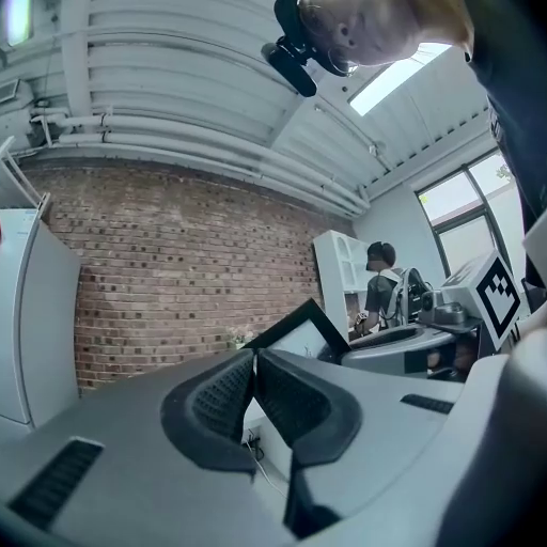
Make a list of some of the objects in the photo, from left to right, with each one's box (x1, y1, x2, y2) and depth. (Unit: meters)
1. black framed tablet: [245, 299, 350, 364], 0.147 m
2. white cabinet: [313, 231, 375, 341], 1.628 m

